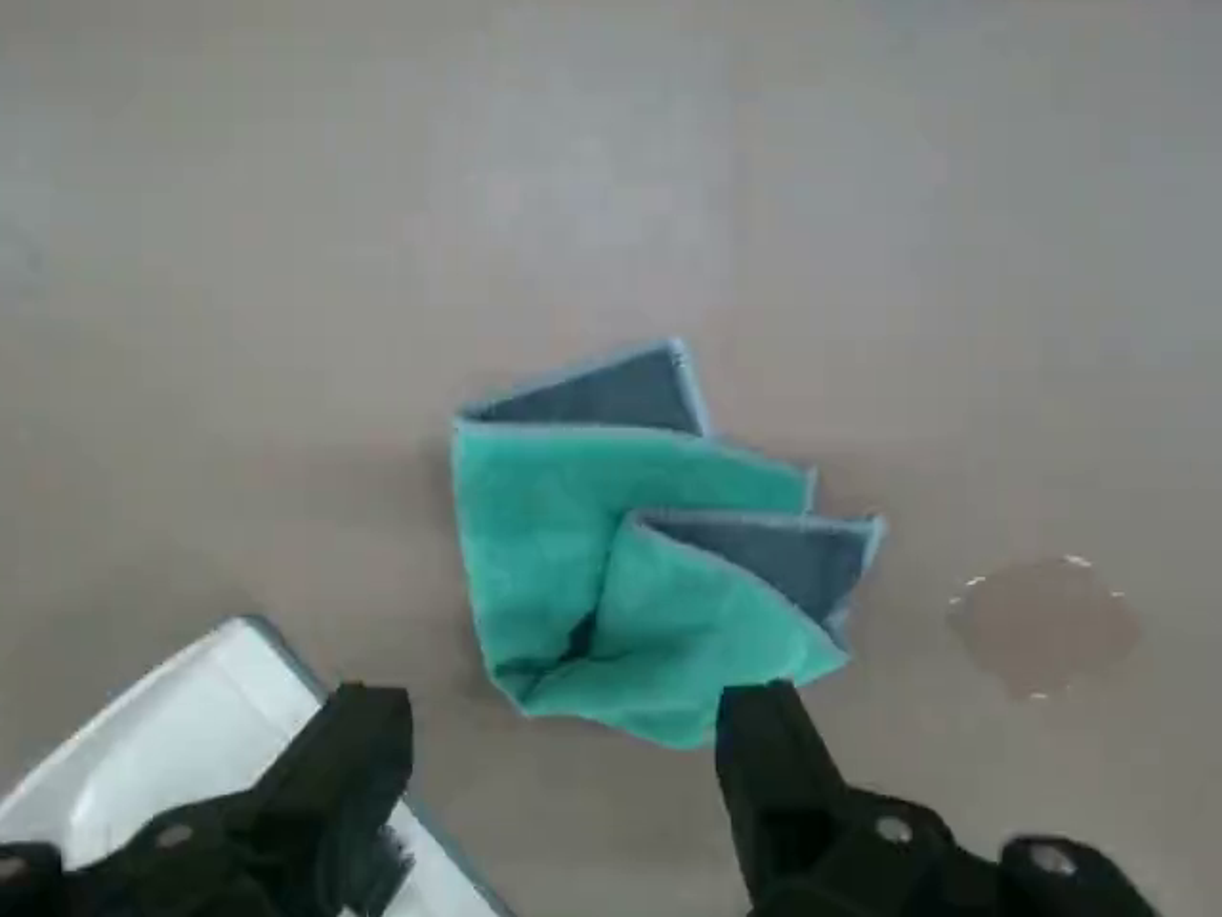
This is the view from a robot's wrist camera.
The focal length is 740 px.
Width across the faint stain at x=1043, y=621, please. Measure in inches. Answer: Maybe 2.4 in.
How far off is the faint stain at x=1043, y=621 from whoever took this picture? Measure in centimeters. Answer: That's 29.5 cm.
